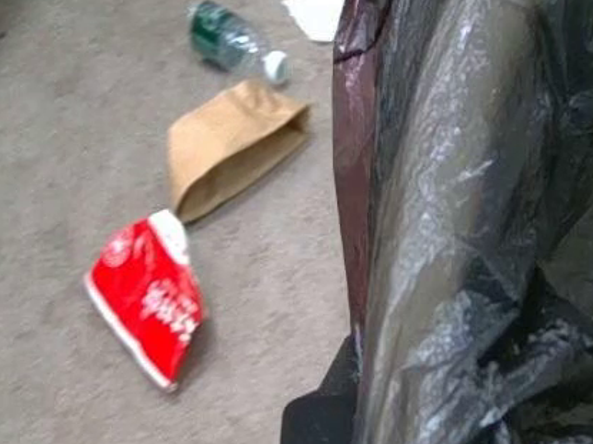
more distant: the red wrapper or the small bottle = the small bottle
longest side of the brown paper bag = 175 millimeters
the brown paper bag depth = 765 millimeters
